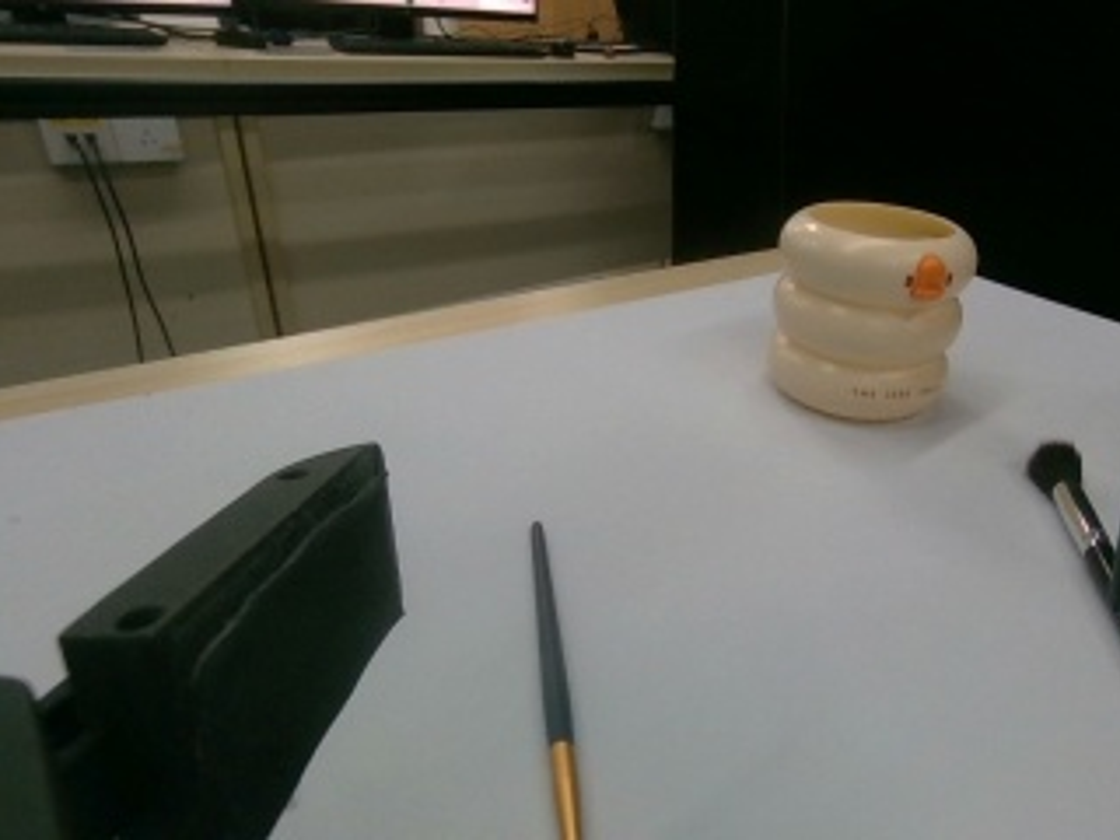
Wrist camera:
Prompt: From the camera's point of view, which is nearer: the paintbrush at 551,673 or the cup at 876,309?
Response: The paintbrush is nearer the lens.

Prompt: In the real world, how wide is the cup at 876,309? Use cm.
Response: Somewhere near 10 centimetres.

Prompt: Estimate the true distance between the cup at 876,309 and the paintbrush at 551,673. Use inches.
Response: 9 inches or so.

